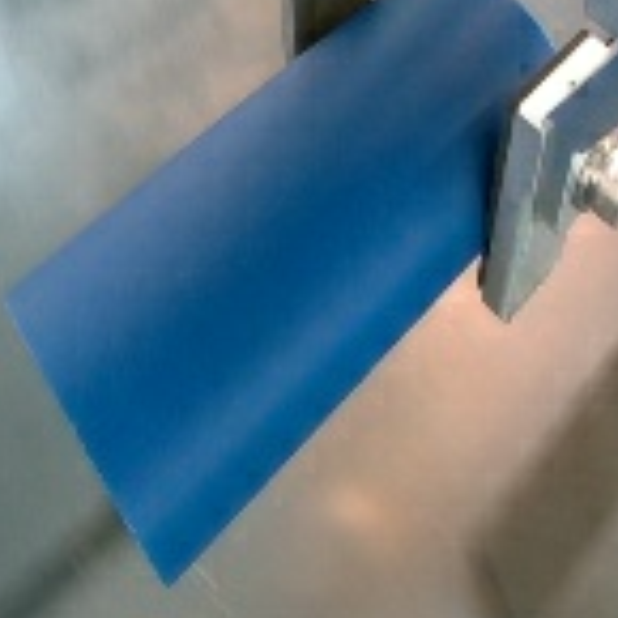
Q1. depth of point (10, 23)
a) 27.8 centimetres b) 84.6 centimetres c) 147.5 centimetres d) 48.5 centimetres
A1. a

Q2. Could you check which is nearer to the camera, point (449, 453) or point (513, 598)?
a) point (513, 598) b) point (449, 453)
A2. a

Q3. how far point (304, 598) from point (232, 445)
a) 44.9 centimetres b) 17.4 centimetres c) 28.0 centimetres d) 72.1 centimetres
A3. b

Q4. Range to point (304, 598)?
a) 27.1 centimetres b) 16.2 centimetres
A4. a

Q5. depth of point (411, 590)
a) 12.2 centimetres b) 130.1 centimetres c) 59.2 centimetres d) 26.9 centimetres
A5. d

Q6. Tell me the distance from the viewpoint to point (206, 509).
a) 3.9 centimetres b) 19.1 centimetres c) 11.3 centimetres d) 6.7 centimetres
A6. c

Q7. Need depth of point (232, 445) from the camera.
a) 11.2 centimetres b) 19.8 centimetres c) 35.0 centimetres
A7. a

